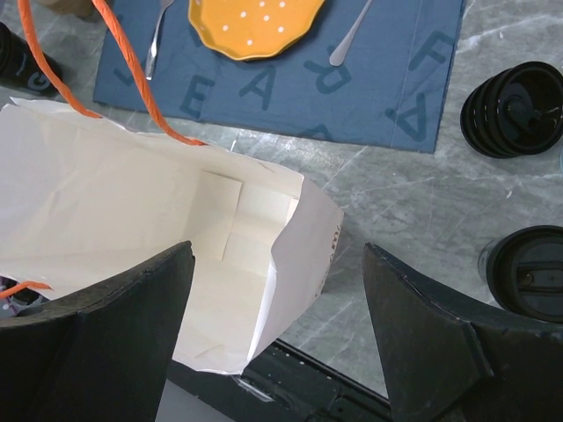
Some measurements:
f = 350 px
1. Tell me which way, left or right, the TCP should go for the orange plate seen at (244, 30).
left
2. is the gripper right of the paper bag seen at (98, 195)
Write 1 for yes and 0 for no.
1
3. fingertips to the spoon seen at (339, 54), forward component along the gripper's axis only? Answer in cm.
approx. 35.5 cm
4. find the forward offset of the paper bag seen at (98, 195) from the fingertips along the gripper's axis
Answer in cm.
approx. 12.7 cm
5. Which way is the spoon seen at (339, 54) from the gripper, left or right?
right
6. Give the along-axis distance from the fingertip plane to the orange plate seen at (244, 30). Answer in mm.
approx. 406 mm
